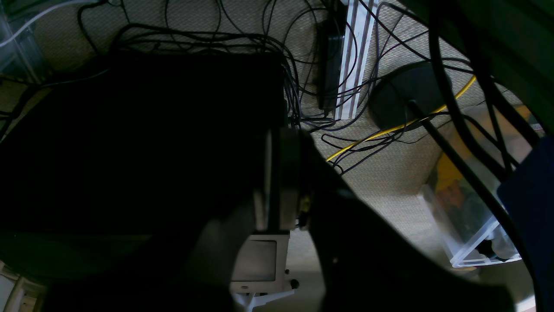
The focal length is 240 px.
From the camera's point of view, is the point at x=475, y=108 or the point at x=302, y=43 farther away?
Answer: point at x=475, y=108
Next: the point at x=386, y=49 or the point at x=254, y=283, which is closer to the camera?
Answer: point at x=254, y=283
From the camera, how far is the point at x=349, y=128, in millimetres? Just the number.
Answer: 766
